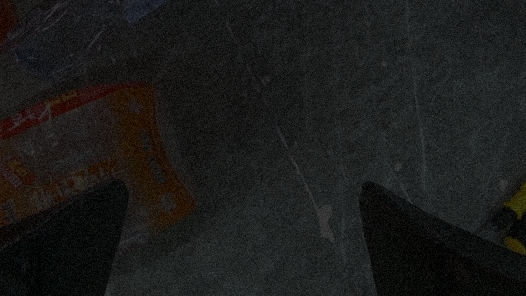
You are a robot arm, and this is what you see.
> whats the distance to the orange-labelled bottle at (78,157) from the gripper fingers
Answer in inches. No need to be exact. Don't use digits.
seven inches
